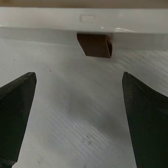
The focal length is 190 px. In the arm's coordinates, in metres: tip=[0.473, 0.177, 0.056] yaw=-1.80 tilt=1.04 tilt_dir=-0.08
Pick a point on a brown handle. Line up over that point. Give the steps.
Brown handle: at (94, 45)
Spot straight below the gripper: (88, 78)
Offset right in the image ≈ 0.016 m
Offset up in the image ≈ 0.023 m
Image right, in the arm's axes = (cos(yaw), sin(yaw)) = (cos(-1.80), sin(-1.80)) = (-0.227, -0.974)
Image up, in the arm's axes = (-sin(yaw), cos(yaw)) = (0.974, -0.227)
Move = offset right × image right + offset up × image up = 0.016 × (-0.227, -0.974) + 0.023 × (0.974, -0.227) = (0.019, -0.021) m
Target = tip + move = (0.473, 0.177) + (0.019, -0.021) = (0.492, 0.156) m
Length of the move = √(0.019² + (-0.021)²) = 0.028 m
Already lined up (within 0.02 m)? 0.028 ≥ 0.02, so no
